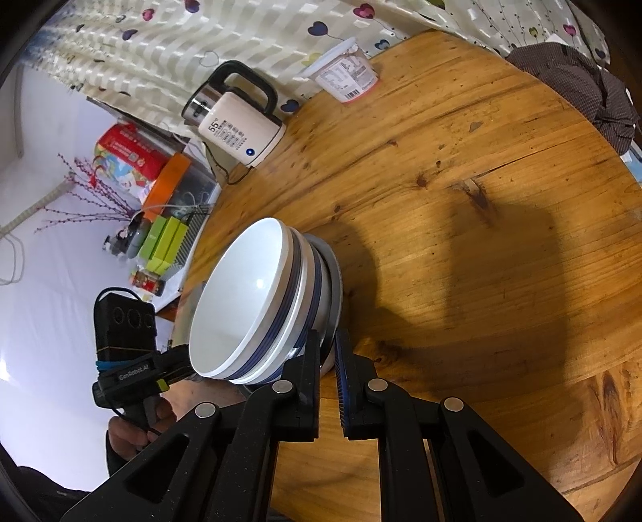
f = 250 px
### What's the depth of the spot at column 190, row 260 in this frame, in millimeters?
671 millimetres.

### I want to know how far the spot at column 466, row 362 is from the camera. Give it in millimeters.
106 millimetres.

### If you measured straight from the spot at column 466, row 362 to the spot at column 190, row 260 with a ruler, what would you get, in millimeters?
739 millimetres.

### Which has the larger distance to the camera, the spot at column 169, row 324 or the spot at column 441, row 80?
The spot at column 169, row 324.

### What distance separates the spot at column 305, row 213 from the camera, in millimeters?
279 millimetres.

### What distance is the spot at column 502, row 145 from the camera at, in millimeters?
130 millimetres.

